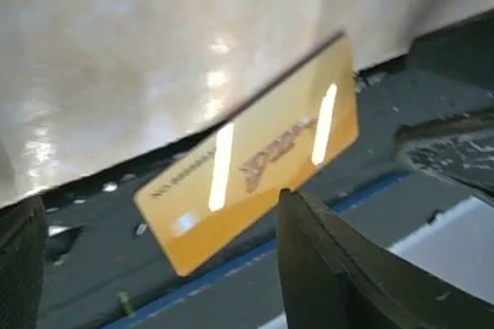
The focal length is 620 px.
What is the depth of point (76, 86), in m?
0.148
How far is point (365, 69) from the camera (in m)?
0.219
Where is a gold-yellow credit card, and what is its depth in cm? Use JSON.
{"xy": [292, 129], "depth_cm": 20.9}
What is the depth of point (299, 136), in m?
0.214
